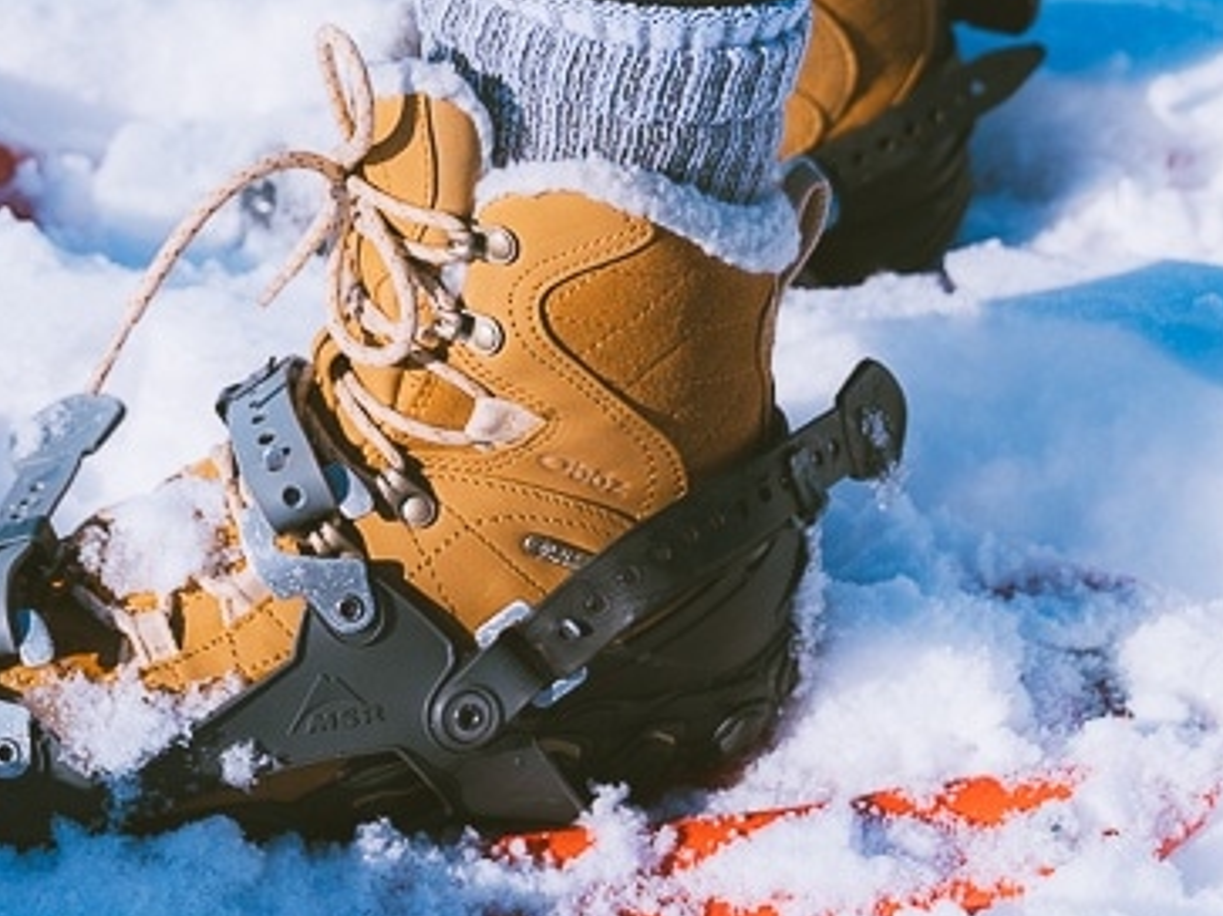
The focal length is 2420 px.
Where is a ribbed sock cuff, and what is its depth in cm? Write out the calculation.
Location: (618, 75)
Endpoints: (416, 25), (783, 116)
Size in pixels = √((783 - 416)² + (116 - 25)²) = 378 px
Real size ≈ 10.9 cm
Distance from the camera = focal length · real size / size in pixels = 2420 · 10.9 / 378 = 69.8 cm
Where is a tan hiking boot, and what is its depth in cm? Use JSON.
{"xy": [405, 530], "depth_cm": 75.8}
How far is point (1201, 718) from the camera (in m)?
0.84
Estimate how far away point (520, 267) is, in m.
0.71
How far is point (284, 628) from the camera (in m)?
0.77
